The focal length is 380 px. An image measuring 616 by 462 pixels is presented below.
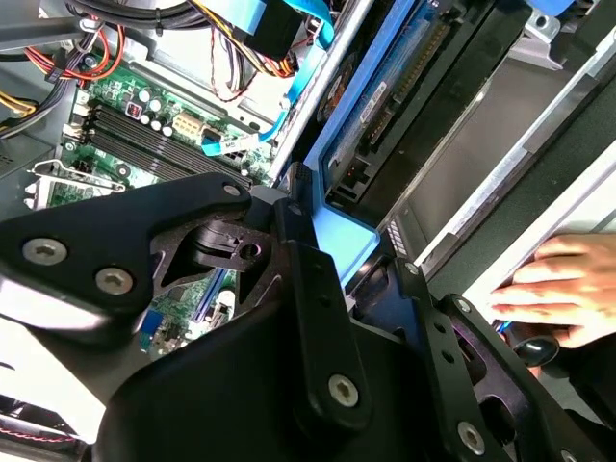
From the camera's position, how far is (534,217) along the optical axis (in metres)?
0.158

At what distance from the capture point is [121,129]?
29.6cm

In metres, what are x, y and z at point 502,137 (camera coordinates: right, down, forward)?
(0.098, -0.046, 0.189)

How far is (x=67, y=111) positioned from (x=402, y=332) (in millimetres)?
321

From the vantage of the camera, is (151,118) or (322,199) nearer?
(322,199)

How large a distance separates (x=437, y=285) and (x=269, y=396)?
0.133m

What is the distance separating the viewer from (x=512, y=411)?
92 millimetres

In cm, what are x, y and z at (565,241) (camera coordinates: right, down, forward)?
(24.8, 1.1, 36.1)

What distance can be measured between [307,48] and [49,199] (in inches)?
9.86

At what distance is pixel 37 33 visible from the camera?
0.212 meters

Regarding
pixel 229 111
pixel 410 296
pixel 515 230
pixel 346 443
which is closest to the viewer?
pixel 346 443

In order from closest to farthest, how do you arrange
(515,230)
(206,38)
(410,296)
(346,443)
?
(346,443) < (410,296) < (515,230) < (206,38)

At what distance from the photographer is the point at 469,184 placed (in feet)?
0.668

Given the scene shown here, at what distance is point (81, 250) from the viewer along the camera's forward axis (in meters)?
0.068

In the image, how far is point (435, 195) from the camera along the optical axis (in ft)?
0.778

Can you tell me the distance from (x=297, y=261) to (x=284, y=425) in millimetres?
38

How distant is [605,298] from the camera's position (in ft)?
1.077

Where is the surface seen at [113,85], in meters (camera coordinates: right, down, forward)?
(-0.146, -0.109, 0.285)

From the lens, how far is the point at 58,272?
0.203ft

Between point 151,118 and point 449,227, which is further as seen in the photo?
point 151,118

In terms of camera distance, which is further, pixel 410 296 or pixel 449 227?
pixel 449 227

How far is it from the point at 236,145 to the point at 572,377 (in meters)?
0.524
